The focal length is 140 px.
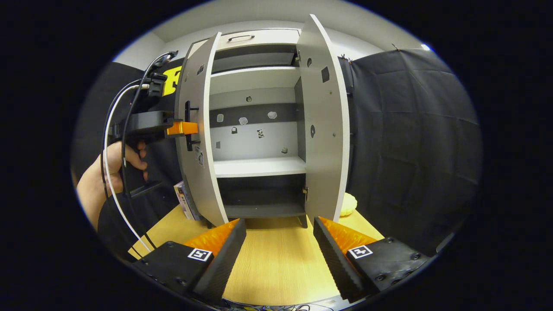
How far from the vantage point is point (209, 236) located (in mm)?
89
